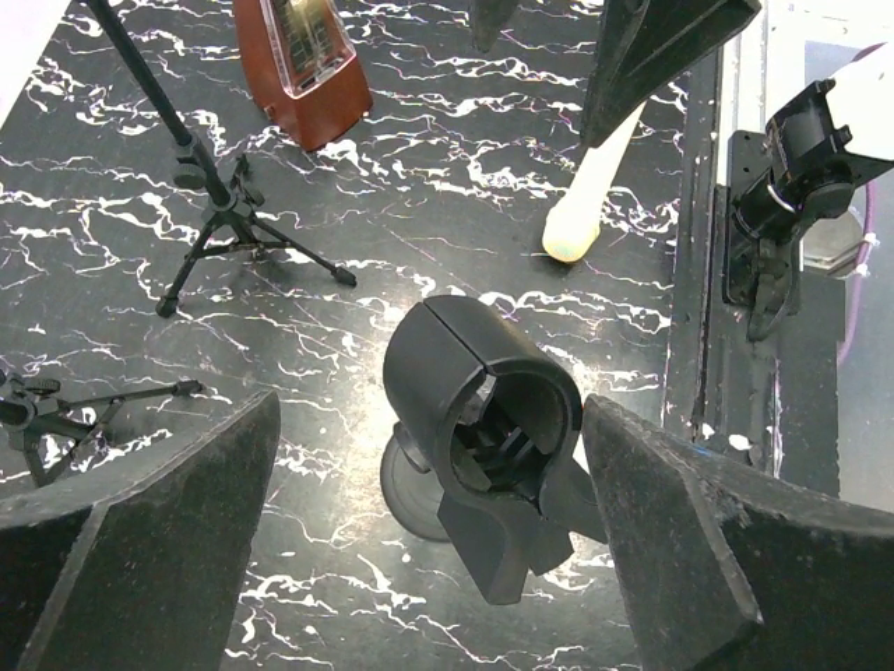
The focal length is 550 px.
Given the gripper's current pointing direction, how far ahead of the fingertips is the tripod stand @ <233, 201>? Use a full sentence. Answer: The tripod stand @ <233, 201> lies ahead of the gripper tips, along the gripper axis, by 11.3 in.
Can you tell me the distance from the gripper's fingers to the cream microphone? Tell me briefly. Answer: The cream microphone sits 15.1 in from the gripper's fingertips.
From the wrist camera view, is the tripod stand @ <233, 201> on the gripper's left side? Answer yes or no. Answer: Yes
